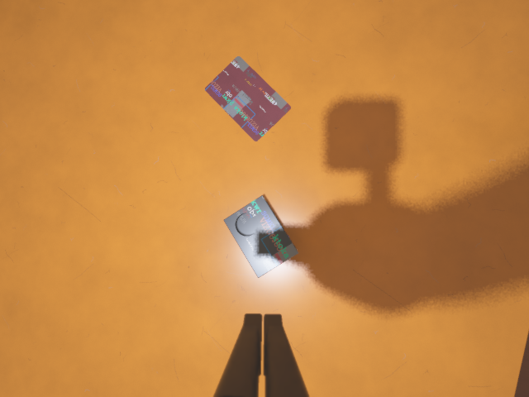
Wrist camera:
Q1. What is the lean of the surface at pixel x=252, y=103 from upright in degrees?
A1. 90 deg.

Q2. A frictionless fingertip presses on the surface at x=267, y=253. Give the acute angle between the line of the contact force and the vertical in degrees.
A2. 0 deg.

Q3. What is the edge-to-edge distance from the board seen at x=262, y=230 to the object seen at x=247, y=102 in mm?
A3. 60 mm.

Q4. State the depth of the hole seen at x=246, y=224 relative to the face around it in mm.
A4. 8 mm.

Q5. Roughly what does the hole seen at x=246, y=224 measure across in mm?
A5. 24 mm.

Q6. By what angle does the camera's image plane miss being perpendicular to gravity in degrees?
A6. 8 deg.

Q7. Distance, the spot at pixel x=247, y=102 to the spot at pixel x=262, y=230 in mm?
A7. 140 mm.

